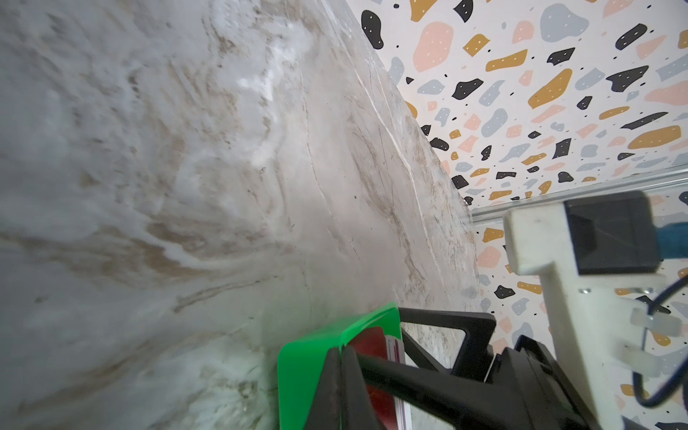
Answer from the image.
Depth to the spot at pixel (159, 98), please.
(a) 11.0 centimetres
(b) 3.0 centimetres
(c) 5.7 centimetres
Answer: a
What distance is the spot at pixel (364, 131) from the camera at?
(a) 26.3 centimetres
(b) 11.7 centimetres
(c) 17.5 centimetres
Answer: a
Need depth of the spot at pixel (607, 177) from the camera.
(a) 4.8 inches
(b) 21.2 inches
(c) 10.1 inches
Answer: b
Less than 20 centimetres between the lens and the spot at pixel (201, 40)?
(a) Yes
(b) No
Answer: a
